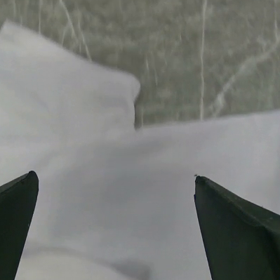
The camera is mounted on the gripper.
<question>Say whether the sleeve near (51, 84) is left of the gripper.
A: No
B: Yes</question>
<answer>B: Yes</answer>
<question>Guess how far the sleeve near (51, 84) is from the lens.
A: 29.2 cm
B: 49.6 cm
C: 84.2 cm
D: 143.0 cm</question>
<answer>A: 29.2 cm</answer>
